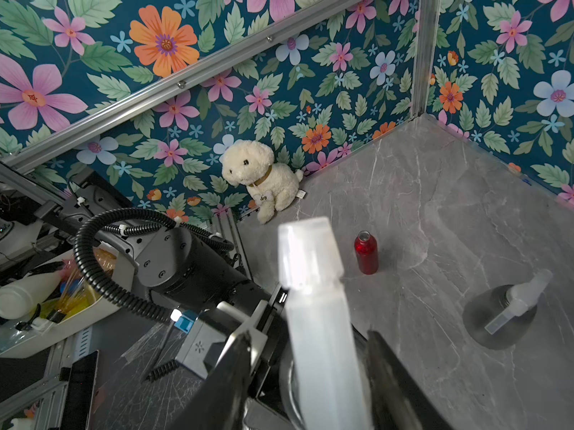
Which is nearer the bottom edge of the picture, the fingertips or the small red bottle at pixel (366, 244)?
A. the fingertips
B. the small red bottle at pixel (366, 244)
A. the fingertips
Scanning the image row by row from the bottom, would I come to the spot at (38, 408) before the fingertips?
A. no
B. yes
B. yes
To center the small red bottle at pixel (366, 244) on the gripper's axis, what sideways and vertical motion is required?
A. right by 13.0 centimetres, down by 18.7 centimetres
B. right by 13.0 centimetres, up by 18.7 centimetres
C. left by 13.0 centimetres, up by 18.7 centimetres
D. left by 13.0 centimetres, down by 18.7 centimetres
A. right by 13.0 centimetres, down by 18.7 centimetres
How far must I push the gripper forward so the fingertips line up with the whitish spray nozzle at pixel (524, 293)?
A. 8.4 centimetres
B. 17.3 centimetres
B. 17.3 centimetres
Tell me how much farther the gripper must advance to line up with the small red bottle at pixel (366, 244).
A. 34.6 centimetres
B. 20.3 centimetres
A. 34.6 centimetres
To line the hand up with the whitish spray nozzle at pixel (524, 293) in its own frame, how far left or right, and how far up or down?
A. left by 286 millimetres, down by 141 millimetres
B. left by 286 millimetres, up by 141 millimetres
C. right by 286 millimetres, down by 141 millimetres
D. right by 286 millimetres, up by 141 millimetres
C. right by 286 millimetres, down by 141 millimetres
